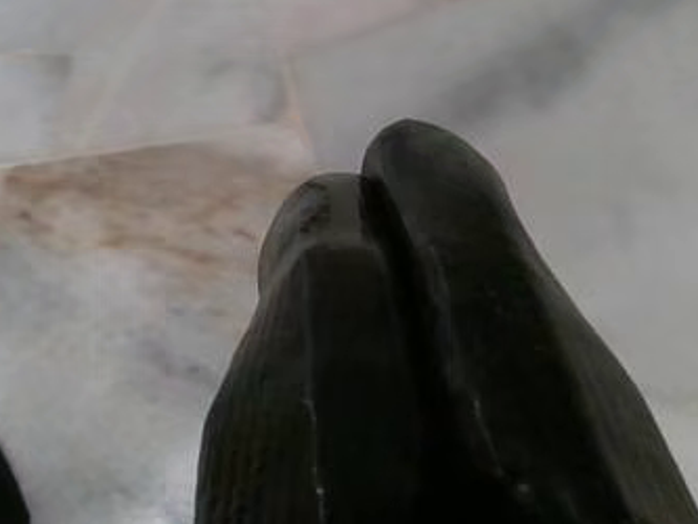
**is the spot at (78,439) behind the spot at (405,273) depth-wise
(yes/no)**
Yes.

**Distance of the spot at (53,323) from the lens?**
668 mm.

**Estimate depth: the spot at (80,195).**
666 mm.

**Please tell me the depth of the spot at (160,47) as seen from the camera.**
661 mm.

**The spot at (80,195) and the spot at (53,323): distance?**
104 mm.

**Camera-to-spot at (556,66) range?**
642 mm.

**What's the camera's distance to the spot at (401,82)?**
648 mm.

